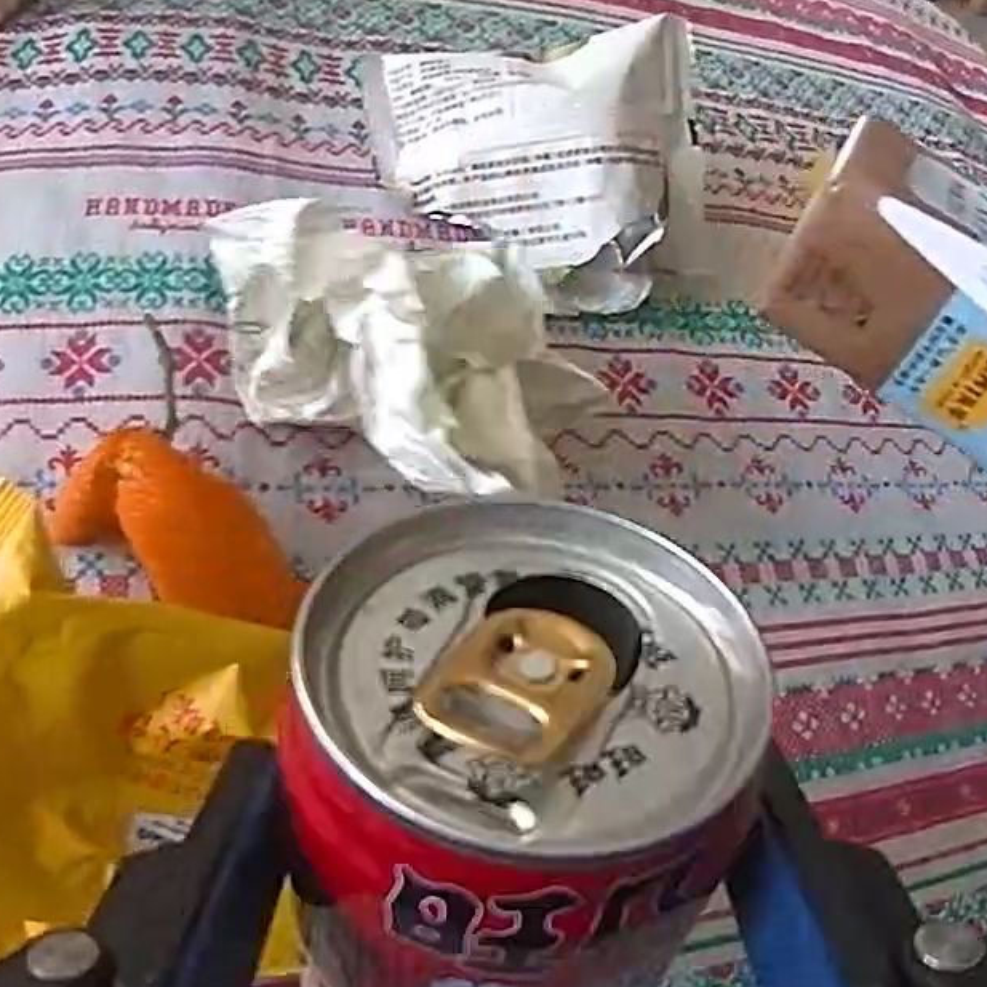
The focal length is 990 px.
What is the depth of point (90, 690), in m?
0.15
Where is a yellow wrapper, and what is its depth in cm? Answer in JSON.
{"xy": [58, 717], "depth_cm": 14.9}
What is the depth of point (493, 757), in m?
0.09
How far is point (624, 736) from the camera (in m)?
0.10
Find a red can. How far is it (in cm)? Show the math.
Pixel: (528, 717)
Endpoints: (291, 819), (751, 819)
Size in the image = 751 − 291 = 460 px
True size ≈ 4.7 cm
Depth = focal length × true size ÷ size in the image = 990 × 4.7 ÷ 460 = 10.1 cm
